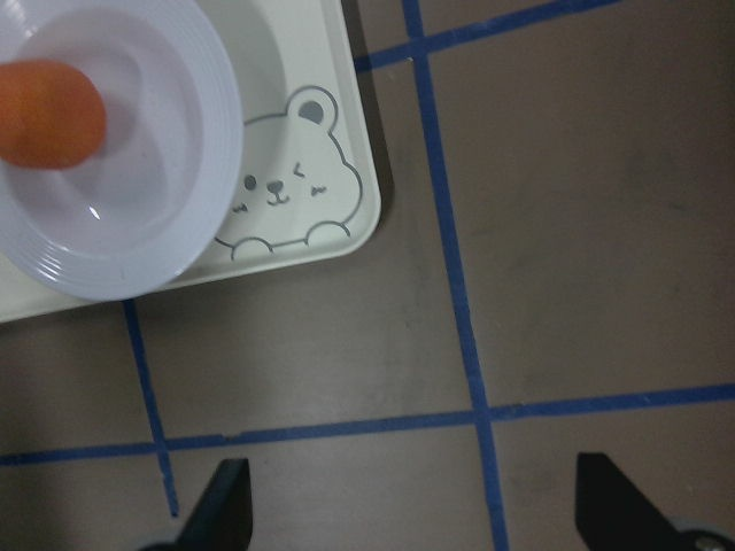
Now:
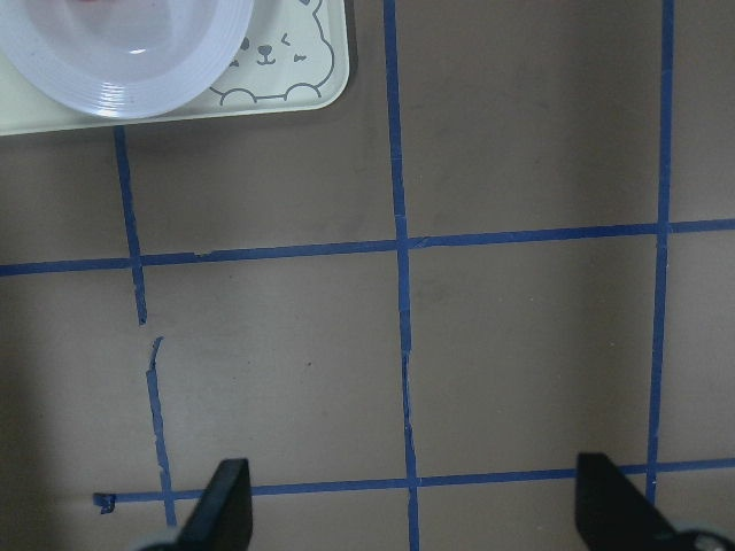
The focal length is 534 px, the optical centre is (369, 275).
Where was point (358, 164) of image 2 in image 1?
[410, 315]
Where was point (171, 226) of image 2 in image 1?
[193, 406]
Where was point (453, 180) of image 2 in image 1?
[544, 326]
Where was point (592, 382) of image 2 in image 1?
out of view
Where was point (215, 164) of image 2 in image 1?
[234, 329]
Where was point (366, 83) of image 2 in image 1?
[408, 209]
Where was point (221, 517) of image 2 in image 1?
on the gripper
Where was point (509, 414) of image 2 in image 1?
out of view
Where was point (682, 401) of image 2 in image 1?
out of view
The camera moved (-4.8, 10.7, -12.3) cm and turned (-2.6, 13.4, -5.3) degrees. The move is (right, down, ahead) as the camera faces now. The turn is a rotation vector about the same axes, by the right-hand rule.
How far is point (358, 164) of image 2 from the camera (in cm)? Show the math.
In image 1: (410, 315)
Lens distortion: small
With the camera's turn undone = (410, 315) rotated by (2.6, -13.4, 5.3) degrees = (282, 289)
Disparity in y = 289 - 164 = 125 px
Pixels from centre = 289 - 275 = 14 px
Depth = (focal length × move down - pixels from centre × move ahead) / disparity = (534 × 10.7 - 14 × (-12.3)) / 125 = (5713.8 - (-172.2)) / 125 = 5886 / 125 = 47.1 cm
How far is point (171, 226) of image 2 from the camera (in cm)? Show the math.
In image 1: (193, 406)
Lens distortion: small
With the camera's turn undone = (193, 406) rotated by (2.6, -13.4, 5.3) degrees = (31, 370)
Disparity in y = 370 - 226 = 144 px
Pixels from centre = 370 - 275 = 95 px
Depth = (focal length × move down - pixels from centre × move ahead) / disparity = (534 × 10.7 - 95 × (-12.3)) / 144 = (5713.8 - (-1168.5)) / 144 = 6882.3 / 144 = 47.8 cm
